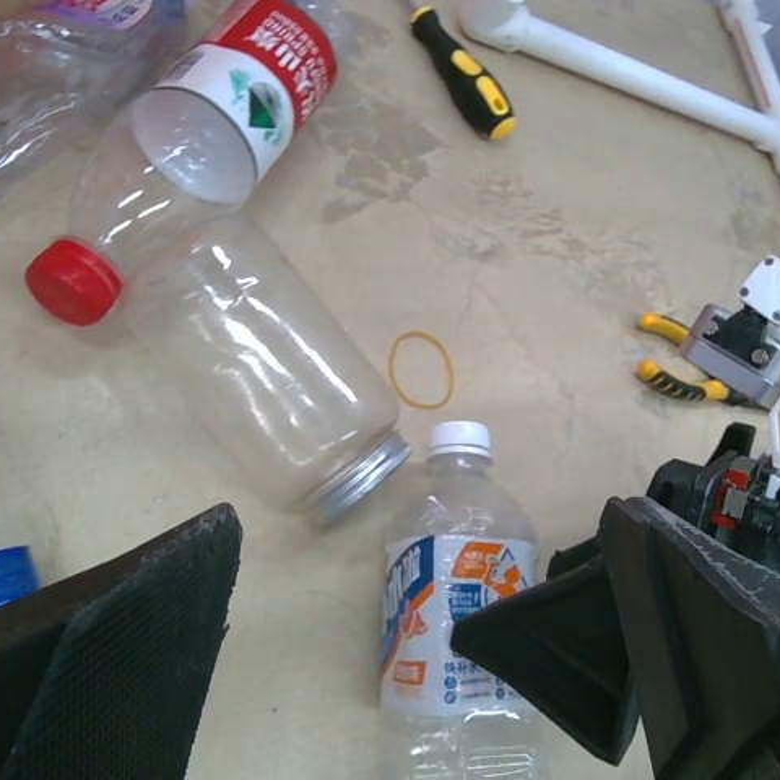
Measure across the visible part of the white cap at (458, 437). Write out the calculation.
Real size ≈ 2.9 cm
Edge pixels: (431, 437), (490, 439)
Apparent size = √((490 − 431)² + (439 − 437)²) = 59 px
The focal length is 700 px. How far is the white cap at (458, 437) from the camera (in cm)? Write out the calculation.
Depth = focal length × real size / apparent size = 700 × 2.9 / 59 = 34.4 cm
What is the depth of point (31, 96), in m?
0.29
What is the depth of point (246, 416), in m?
0.30
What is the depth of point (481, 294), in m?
0.43
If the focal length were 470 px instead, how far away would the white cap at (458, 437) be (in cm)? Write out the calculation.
Depth = focal length × real size / apparent size = 470 × 2.9 / 59 = 23.1 cm
